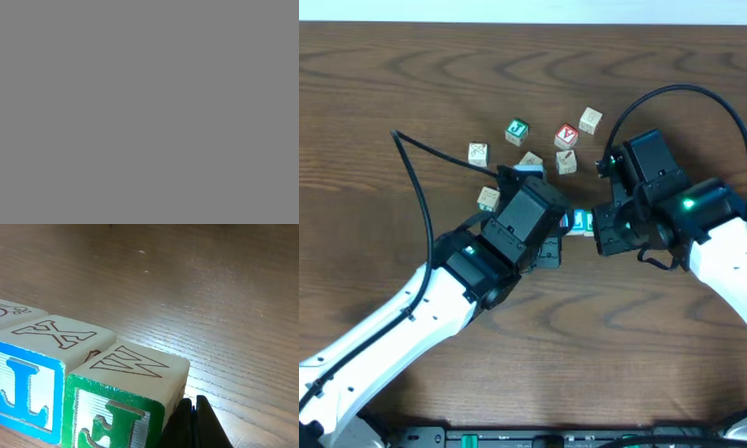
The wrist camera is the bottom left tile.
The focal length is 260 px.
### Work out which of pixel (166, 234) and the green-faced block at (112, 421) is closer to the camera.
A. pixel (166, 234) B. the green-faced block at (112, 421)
B. the green-faced block at (112, 421)

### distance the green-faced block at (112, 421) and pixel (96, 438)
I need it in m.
0.011 metres

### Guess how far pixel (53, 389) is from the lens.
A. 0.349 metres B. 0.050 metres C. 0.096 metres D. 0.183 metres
C. 0.096 metres

